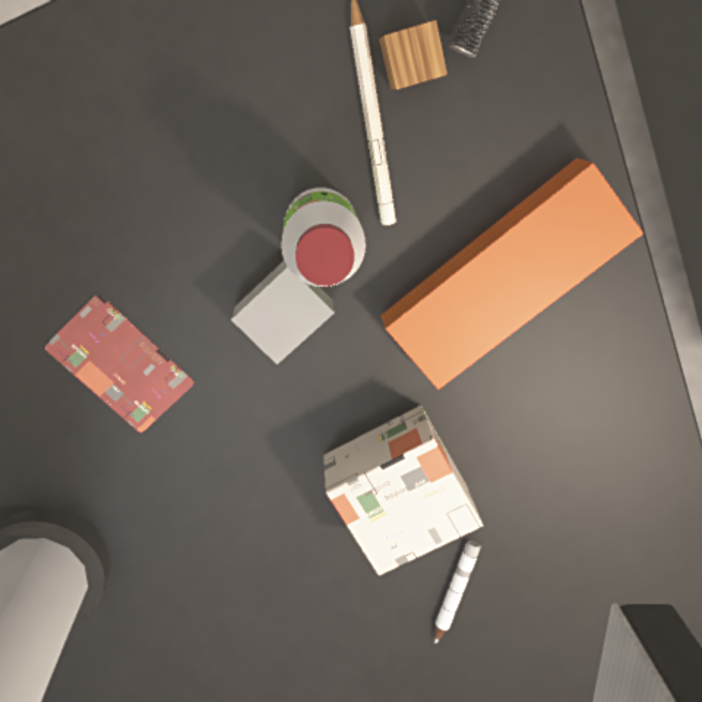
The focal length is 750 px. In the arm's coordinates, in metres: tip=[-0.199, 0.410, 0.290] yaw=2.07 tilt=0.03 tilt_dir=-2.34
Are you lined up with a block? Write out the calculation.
Block: pixel (282, 312)
Going straight down, the gripper lands at: (282, 212)
Gap right in the picture ≈ 0.000 m
Gap up in the picture ≈ -0.056 m
Picture right, in the arm's axes = (cos(yaw), sin(yaw)) = (cos(2.07), sin(2.07)) = (-0.479, 0.878)
Picture up, in the arm's axes = (-sin(yaw), cos(yaw)) = (-0.878, -0.479)
Move = gap right * picture right + gap up * picture up = 0.000 * (-0.479, 0.878) + (-0.056) * (-0.878, -0.479) = (0.049, 0.027) m
Target = tip + move = (-0.199, 0.410) + (0.049, 0.027) = (-0.150, 0.437) m
Distance to move = sqrt(0.049^2 + 0.027^2) = 0.056 m
Lined up (within 0.02 m)? 0.056 >= 0.02, so no
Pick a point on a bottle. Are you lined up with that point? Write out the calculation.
Bottle: pixel (322, 237)
Going straight down, the gripper lands at: (282, 212)
Gap right in the picture ≈ 0.022 m
Gap up in the picture ≈ 0.003 m
Picture right, in the arm's axes = (cos(yaw), sin(yaw)) = (cos(2.07), sin(2.07)) = (-0.479, 0.878)
Picture up, in the arm's axes = (-sin(yaw), cos(yaw)) = (-0.878, -0.479)
Move = gap right * picture right + gap up * picture up = 0.022 * (-0.479, 0.878) + 0.003 * (-0.878, -0.479) = (-0.013, 0.018) m
Target = tip + move = (-0.199, 0.410) + (-0.013, 0.018) = (-0.212, 0.428) m
Distance to move = sqrt((-0.013)^2 + 0.018^2) = 0.022 m
Lined up (within 0.02 m)? 0.022 >= 0.02, so no
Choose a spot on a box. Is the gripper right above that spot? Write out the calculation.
Box: pixel (399, 492)
Going straight down, the gripper lands at: (282, 212)
Gap right in the picture ≈ 0.076 m
Gap up in the picture ≈ -0.166 m
Picture right, in the arm's axes = (cos(yaw), sin(yaw)) = (cos(2.07), sin(2.07)) = (-0.479, 0.878)
Picture up, in the arm's axes = (-sin(yaw), cos(yaw)) = (-0.878, -0.479)
Move = gap right * picture right + gap up * picture up = 0.076 * (-0.479, 0.878) + (-0.166) * (-0.878, -0.479) = (0.109, 0.146) m
Target = tip + move = (-0.199, 0.410) + (0.109, 0.146) = (-0.090, 0.556) m
Distance to move = sqrt(0.109^2 + 0.146^2) = 0.182 m
Lined up (within 0.02 m)? 0.182 >= 0.02, so no
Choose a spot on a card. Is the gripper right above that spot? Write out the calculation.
Card: pixel (119, 363)
Going straight down, the gripper lands at: (282, 212)
Gap right in the picture ≈ -0.107 m
Gap up in the picture ≈ -0.101 m
Picture right, in the arm's axes = (cos(yaw), sin(yaw)) = (cos(2.07), sin(2.07)) = (-0.479, 0.878)
Picture up, in the arm's axes = (-sin(yaw), cos(yaw)) = (-0.878, -0.479)
Move = gap right * picture right + gap up * picture up = -0.107 * (-0.479, 0.878) + (-0.101) * (-0.878, -0.479) = (0.140, -0.046) m
Target = tip + move = (-0.199, 0.410) + (0.140, -0.046) = (-0.059, 0.364) m
Distance to move = sqrt(0.140^2 + (-0.046)^2) = 0.147 m
Lined up (within 0.02 m)? 0.147 >= 0.02, so no
